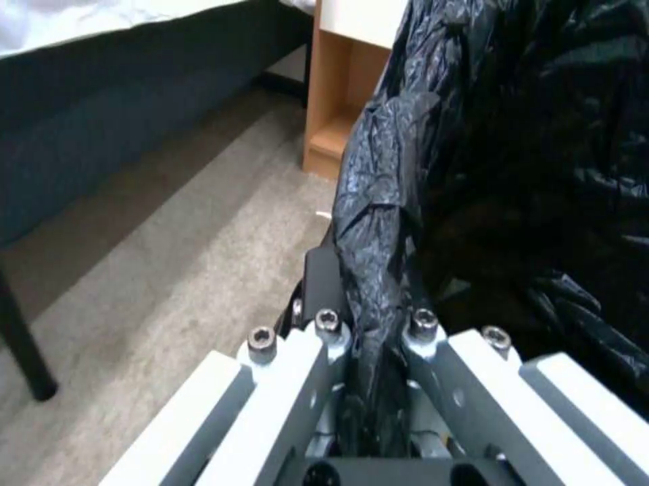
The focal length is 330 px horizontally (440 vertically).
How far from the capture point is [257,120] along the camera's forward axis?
105.3 centimetres

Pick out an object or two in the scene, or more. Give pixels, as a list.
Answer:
- black bag liner (378, 223)

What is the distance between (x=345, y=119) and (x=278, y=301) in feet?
1.78

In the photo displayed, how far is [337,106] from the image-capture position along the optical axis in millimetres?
1008

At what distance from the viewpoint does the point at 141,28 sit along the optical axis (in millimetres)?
421

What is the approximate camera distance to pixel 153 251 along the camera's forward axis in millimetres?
640

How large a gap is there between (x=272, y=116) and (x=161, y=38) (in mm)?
642

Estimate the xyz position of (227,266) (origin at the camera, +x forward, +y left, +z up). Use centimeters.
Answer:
(64.3, 18.7, -3.6)

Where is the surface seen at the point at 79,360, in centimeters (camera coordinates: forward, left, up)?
(48.2, 35.9, -13.2)

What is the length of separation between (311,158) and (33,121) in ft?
2.03

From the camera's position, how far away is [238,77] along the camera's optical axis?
0.69m

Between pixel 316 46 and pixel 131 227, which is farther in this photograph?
pixel 316 46

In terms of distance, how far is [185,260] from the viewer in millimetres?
638

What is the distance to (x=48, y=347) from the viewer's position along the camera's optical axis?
48.9 cm

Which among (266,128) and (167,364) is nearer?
(167,364)

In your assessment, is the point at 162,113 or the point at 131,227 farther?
the point at 131,227

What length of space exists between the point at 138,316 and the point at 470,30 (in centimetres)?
57.0

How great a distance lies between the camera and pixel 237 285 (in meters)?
0.62
